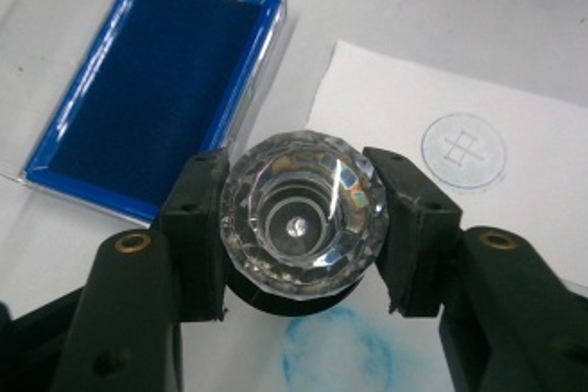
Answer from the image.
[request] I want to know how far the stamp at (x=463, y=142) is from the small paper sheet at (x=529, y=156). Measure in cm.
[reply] roughly 3.1 cm
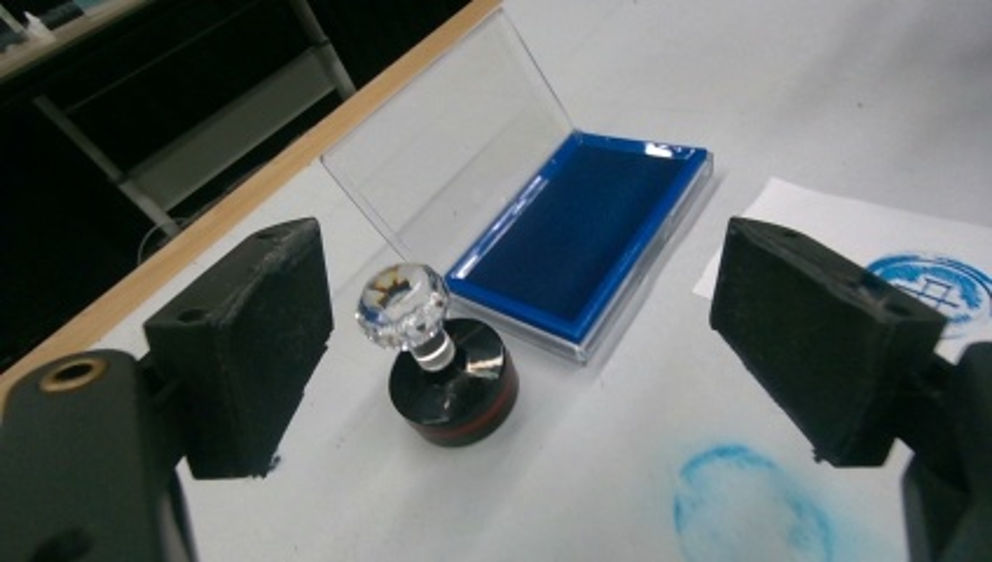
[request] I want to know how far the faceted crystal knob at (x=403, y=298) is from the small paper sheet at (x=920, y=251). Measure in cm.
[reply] roughly 21.0 cm
